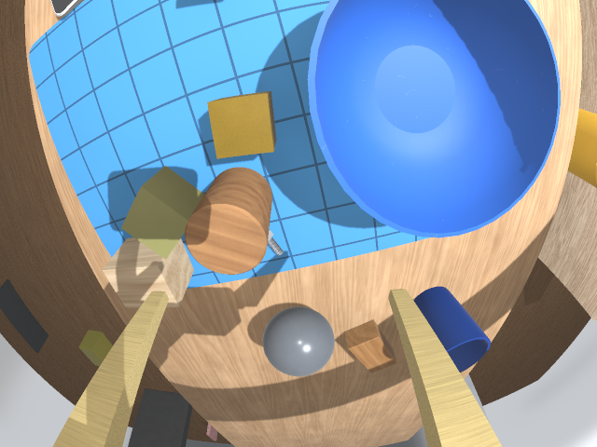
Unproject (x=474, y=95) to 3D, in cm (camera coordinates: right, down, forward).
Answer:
(12.6, -9.2, 15.2)

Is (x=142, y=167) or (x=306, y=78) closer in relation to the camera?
(x=306, y=78)

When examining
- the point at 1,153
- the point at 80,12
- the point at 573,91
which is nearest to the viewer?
the point at 80,12

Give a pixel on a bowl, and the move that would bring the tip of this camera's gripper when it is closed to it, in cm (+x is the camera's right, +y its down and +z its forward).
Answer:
(434, 108), offset (10.5, -11.1, 5.5)

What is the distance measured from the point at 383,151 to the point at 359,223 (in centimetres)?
6.4

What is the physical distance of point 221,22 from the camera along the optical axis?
0.135m

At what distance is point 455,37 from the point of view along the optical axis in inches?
5.12

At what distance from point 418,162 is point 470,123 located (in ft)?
0.174

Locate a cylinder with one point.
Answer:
(231, 223)

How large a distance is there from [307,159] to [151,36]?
14.2 cm

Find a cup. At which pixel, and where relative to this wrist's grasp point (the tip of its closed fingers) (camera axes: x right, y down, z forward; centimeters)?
[453,327], offset (14.6, 6.1, 9.3)

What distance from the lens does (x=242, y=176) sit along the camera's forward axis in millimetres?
170

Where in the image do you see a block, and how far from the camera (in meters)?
(242, 125), 0.140 meters

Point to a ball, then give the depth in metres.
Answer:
(298, 341), 0.206 metres

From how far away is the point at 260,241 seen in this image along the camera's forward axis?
14.4cm

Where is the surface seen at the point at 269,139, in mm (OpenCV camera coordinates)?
(-16, -46, 144)

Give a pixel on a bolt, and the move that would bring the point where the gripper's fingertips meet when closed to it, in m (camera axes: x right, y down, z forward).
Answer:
(273,244), offset (-0.010, -0.014, 0.103)

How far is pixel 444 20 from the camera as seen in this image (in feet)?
0.399

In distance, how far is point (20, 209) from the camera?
1113 mm

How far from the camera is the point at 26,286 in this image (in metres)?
1.462

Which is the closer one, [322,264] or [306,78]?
[306,78]

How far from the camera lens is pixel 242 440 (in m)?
0.521

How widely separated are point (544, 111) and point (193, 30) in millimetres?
232
